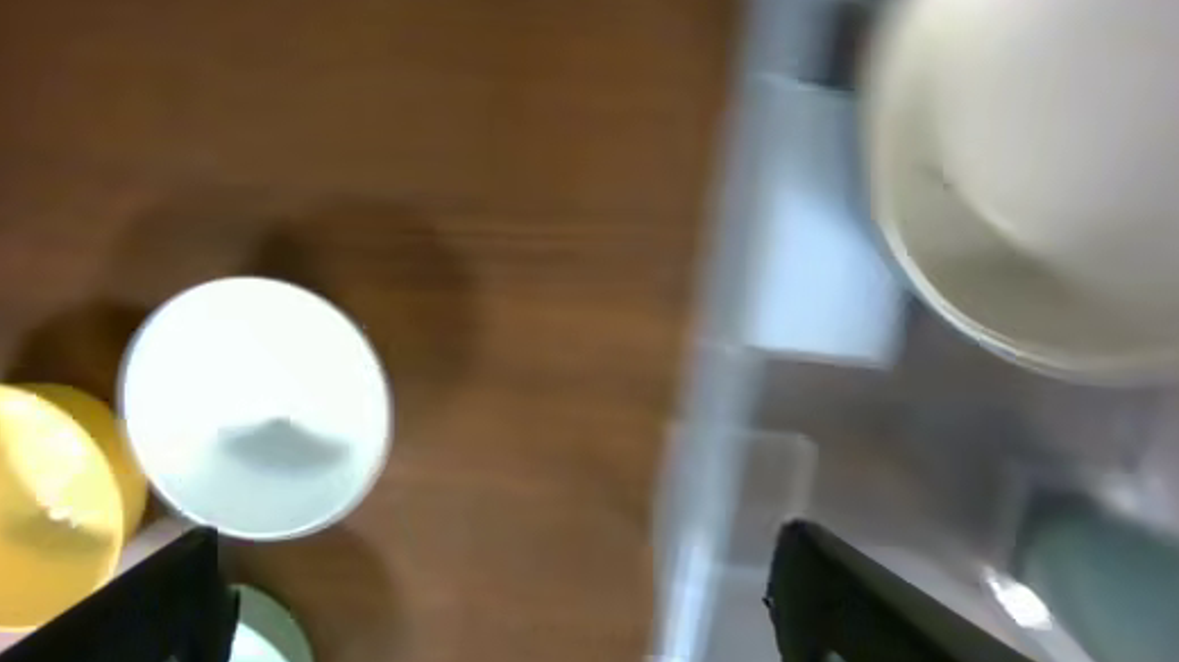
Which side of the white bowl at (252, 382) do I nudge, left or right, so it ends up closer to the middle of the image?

Left.

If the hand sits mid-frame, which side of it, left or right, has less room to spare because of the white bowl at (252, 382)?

Left.

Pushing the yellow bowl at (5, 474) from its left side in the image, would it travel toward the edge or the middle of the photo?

The middle.

